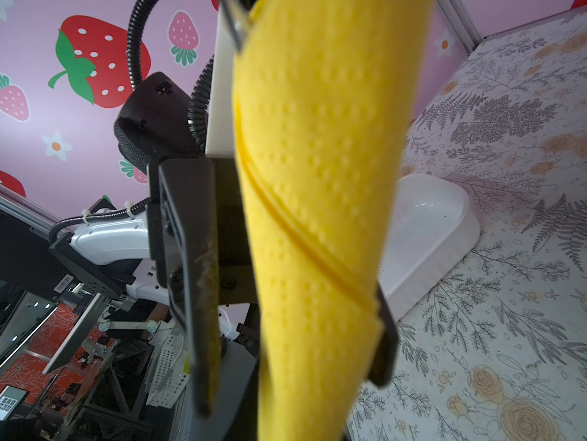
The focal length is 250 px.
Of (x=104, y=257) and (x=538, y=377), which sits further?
(x=104, y=257)

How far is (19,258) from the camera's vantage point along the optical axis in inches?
25.37

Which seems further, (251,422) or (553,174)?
(553,174)

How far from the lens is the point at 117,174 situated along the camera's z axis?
1.996 feet

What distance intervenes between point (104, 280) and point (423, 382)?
0.45m

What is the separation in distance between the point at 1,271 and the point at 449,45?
130.9 cm

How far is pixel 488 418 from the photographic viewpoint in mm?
255

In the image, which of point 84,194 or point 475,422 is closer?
point 475,422

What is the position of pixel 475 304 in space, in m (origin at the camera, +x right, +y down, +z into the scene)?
(0.225, 0.097, 0.316)

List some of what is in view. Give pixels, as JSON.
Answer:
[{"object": "roll", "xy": [317, 191]}]

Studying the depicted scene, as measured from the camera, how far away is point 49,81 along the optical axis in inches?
20.31

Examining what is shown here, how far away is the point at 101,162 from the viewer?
0.59 meters

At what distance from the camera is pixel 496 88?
486mm

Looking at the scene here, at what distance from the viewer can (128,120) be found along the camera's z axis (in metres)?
0.16

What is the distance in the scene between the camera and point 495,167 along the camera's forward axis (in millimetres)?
397

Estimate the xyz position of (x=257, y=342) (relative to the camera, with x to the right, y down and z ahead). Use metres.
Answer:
(-0.060, 0.188, 0.410)

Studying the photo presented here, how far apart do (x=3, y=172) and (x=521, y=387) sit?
3.263ft

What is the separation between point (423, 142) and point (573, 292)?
1.276 feet
